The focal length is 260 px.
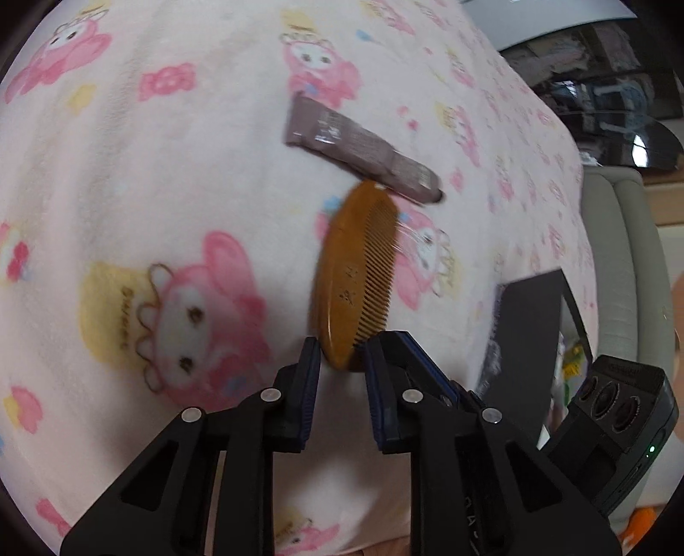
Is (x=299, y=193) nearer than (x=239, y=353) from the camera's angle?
No

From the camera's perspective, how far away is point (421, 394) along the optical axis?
3.00 inches

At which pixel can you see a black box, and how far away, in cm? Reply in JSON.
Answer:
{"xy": [526, 324], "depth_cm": 22.6}

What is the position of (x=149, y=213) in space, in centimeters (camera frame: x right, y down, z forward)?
(-7.8, -2.7, 8.5)

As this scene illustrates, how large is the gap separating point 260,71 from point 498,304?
329mm

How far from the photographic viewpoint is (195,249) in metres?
0.097

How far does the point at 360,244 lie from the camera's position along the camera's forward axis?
13.5cm

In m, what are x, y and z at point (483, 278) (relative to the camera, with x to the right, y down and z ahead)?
(0.152, -0.001, 0.249)

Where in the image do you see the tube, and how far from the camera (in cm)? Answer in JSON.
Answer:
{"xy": [364, 147], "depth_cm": 14.7}

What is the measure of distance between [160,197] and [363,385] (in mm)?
142

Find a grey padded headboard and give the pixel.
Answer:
[619,256]

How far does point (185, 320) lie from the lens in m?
0.094

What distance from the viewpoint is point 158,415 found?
0.080m

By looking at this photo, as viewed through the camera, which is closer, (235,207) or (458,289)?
(235,207)

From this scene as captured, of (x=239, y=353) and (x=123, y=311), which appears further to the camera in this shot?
(x=239, y=353)

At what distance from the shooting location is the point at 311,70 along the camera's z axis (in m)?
0.140

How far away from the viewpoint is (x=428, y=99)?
0.719 feet

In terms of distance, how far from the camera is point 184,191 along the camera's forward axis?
0.310 ft

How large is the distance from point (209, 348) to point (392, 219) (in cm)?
12.1

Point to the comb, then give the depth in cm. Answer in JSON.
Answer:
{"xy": [357, 273], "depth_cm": 13.0}

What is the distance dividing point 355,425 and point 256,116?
18.3 centimetres
